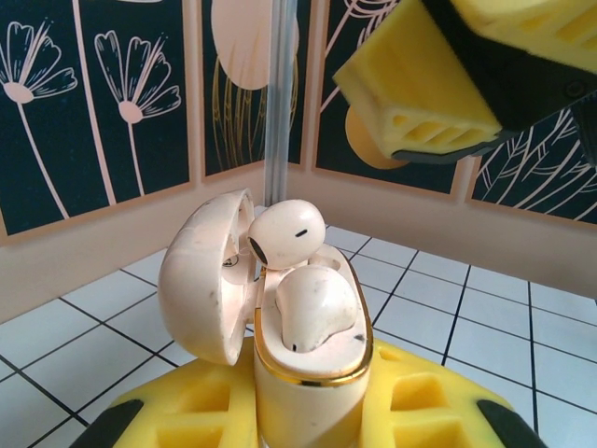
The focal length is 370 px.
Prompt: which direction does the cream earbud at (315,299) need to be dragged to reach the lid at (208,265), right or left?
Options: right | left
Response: left

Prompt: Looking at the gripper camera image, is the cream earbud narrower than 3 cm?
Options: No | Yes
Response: Yes

